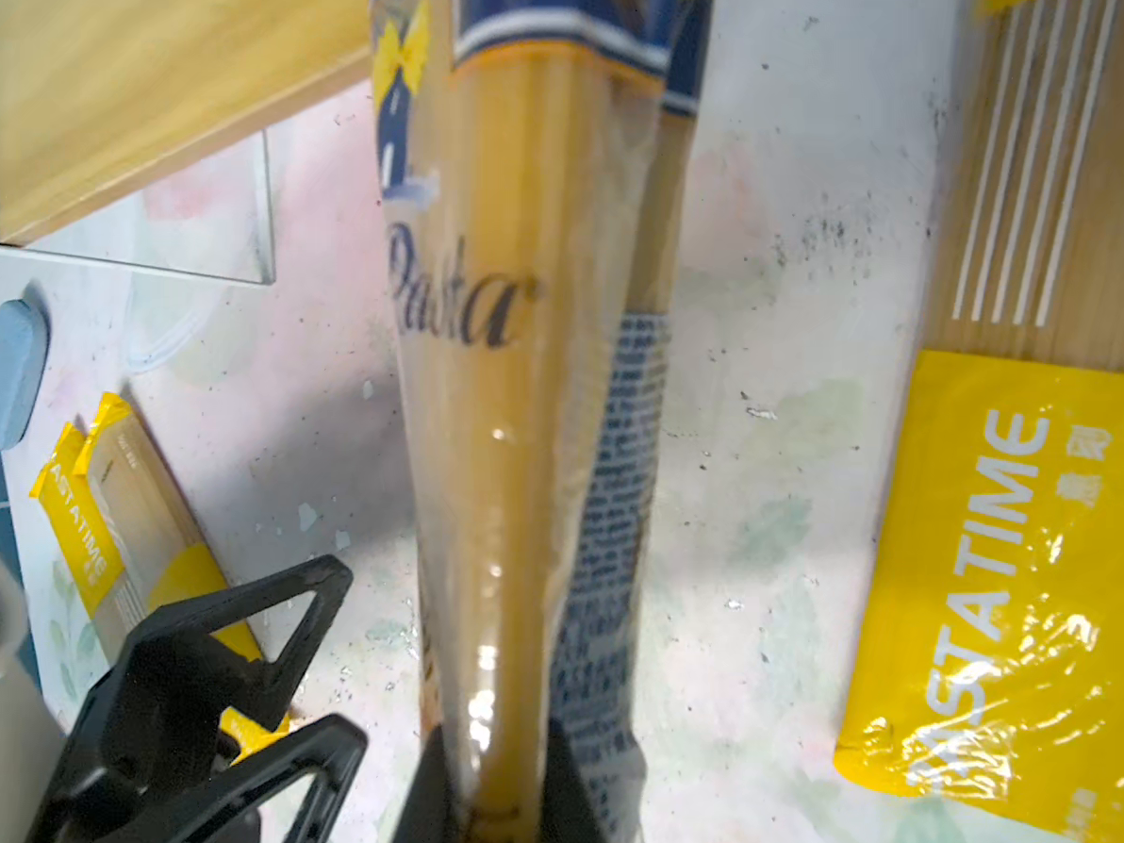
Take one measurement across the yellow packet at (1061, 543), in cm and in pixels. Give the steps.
Physical span: about 14.2 cm
Endpoints: (1007, 816), (1096, 371)
Span in pixels = sqrt((1096 - 1007)^2 + (816 - 371)^2) = 454 px
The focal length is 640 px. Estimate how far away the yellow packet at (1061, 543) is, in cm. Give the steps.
Depth = focal length * physical span / span in pixels = 640 * 14.2 / 454 = 20.0 cm
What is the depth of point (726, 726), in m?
0.286
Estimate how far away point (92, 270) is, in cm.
58.9
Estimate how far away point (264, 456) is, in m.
0.459
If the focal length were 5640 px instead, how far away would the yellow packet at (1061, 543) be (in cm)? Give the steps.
Depth = focal length * physical span / span in pixels = 5640 * 14.2 / 454 = 176.4 cm
